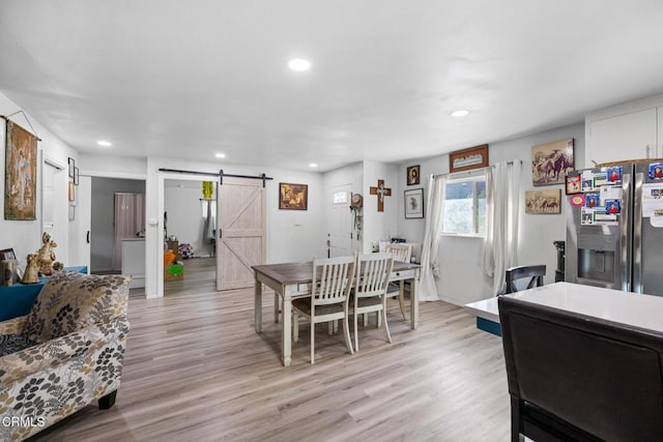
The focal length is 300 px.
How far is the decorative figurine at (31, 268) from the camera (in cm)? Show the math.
Endpoints: (30, 253), (30, 284)
Physical size ≈ 25.8 cm
Apparent size = 284 − 253 = 31 px
Depth = focal length × physical size / apparent size = 300 × 25.8 / 31 = 249.7 cm
